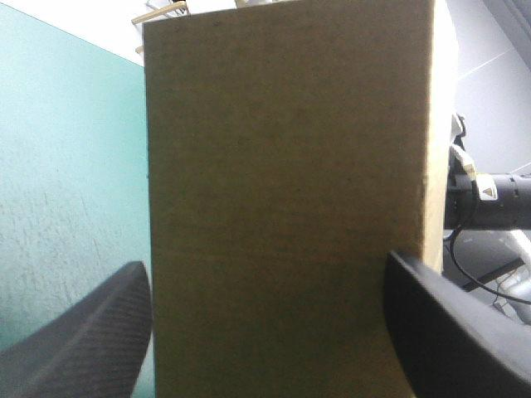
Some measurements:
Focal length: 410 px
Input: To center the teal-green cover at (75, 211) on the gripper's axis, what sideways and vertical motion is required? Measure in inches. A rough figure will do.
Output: left 8, then down 5
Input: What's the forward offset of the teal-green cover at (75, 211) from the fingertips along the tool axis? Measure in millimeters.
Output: 333
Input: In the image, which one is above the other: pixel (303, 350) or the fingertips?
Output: the fingertips
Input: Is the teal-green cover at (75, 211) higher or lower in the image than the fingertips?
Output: higher
